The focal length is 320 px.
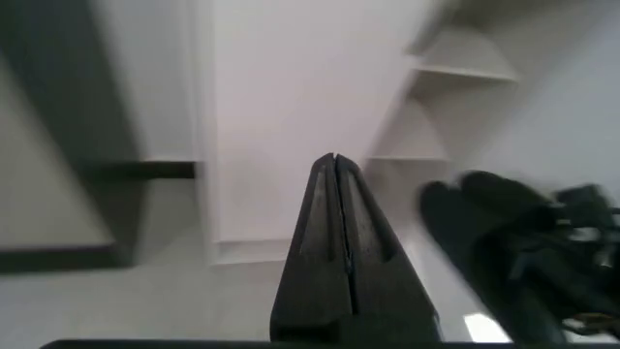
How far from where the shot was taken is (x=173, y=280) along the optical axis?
2.265 feet

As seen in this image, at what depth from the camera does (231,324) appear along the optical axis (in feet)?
2.16
